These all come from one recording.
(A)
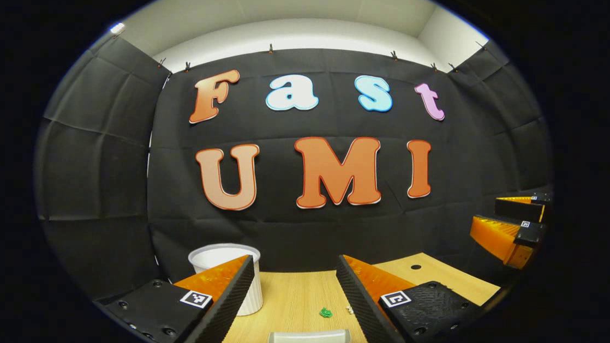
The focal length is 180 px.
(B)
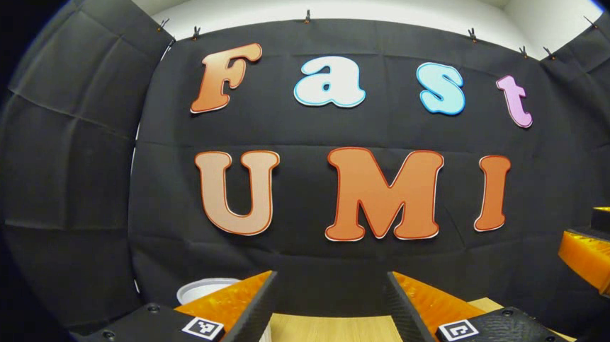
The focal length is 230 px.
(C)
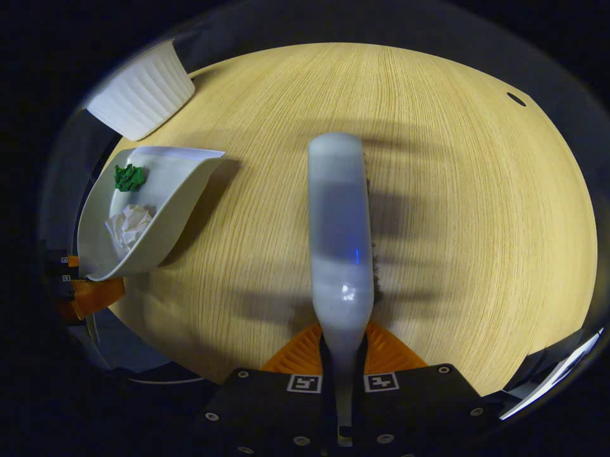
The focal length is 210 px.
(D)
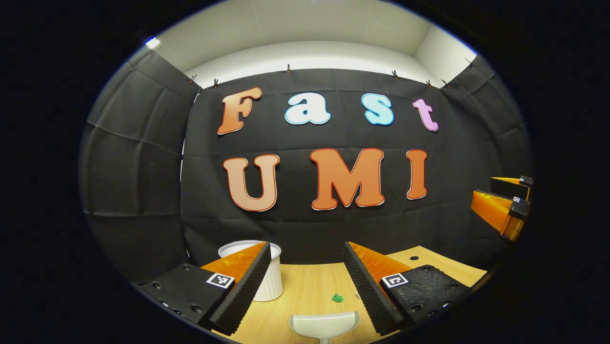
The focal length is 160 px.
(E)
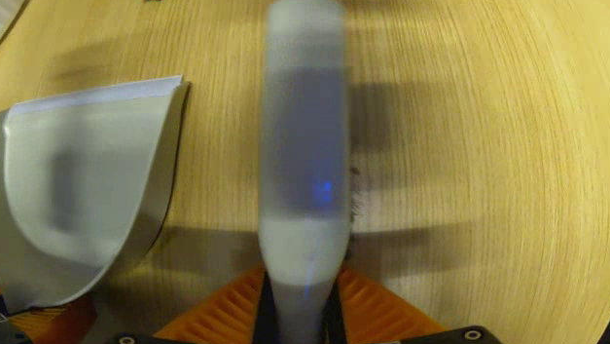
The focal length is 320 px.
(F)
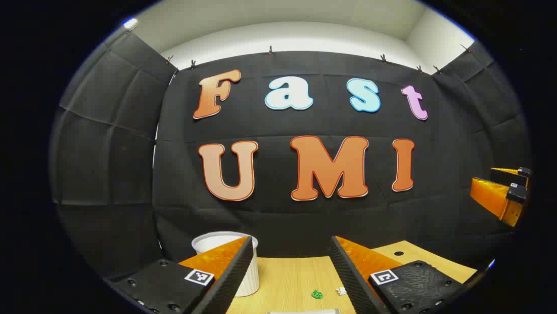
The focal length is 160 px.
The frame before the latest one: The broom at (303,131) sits one hundred fifteen millimetres from the camera.
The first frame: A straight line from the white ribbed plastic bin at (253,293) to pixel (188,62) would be one thousand three hundred ninety-four millimetres long.
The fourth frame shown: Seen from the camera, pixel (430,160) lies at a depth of six hundred thirty-four millimetres.
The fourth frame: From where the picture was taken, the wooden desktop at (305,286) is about four hundred thirty-five millimetres away.
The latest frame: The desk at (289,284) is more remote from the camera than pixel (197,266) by three hundred twenty-eight millimetres.
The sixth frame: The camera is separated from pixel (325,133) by six hundred sixty millimetres.
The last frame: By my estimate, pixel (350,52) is seven hundred eighty-seven millimetres from the camera.
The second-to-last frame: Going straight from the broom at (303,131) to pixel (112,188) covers one hundred forty-four millimetres.
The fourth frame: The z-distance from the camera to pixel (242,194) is six hundred forty-four millimetres.
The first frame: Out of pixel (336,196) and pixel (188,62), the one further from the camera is pixel (188,62).
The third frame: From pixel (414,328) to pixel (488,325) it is eighty-four millimetres.
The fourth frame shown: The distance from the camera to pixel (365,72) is seven hundred twenty-seven millimetres.
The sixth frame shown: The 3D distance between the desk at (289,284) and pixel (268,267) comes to one hundred forty-seven millimetres.
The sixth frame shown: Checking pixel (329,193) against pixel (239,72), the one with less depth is pixel (329,193).
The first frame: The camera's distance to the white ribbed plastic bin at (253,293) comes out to three hundred fifty-two millimetres.
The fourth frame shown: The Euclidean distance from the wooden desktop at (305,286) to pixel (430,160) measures nine hundred twenty-eight millimetres.
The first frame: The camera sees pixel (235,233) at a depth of five hundred ninety-eight millimetres.
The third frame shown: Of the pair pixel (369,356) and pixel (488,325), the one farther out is pixel (488,325).
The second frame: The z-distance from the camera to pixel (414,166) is four hundred forty-eight millimetres.
